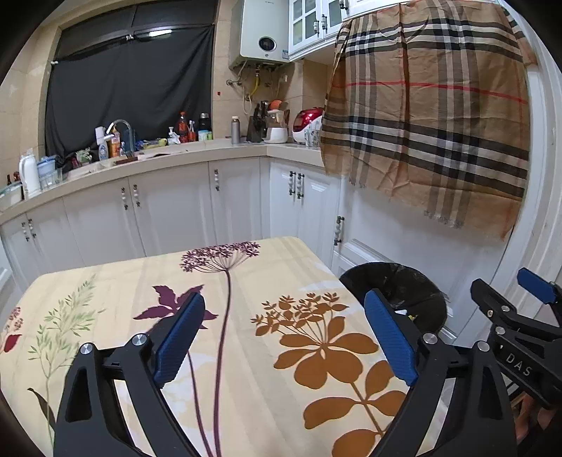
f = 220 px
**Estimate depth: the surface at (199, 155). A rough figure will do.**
0.96 m

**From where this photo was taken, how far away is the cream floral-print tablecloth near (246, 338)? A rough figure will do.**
0.25 m

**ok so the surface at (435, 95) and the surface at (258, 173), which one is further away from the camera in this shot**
The surface at (258, 173)

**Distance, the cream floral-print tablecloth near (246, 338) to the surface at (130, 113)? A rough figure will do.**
1.69 m

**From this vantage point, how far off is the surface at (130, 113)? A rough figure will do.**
1.08 m

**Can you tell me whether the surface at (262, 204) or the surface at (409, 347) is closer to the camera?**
The surface at (409, 347)

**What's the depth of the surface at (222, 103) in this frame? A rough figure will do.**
1.36 m

